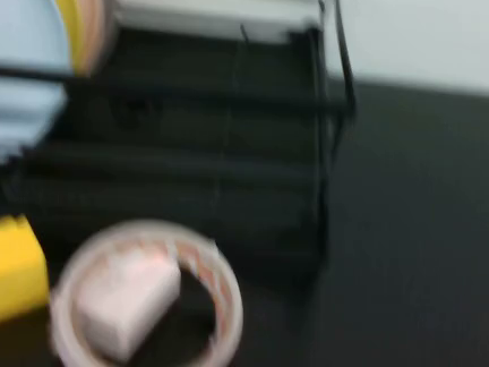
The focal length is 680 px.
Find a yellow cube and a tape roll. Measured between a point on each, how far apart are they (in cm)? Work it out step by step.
Yellow cube: at (13, 258), depth ≈ 37.3 cm
Tape roll: at (197, 254), depth ≈ 39.6 cm
Offset across the image ≈ 9.4 cm
Depth offset = 39.6 - 37.3 = 2.3 cm
Straight-line distance = √(offset across the image² + depth offset²) = √(9.4² + 2.3²) = 9.7 cm
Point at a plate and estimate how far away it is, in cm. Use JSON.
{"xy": [23, 27], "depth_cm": 45.4}
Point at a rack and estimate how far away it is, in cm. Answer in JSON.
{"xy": [206, 134], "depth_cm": 55.1}
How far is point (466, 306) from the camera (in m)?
0.452
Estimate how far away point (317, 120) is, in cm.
59.3
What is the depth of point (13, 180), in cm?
46.4
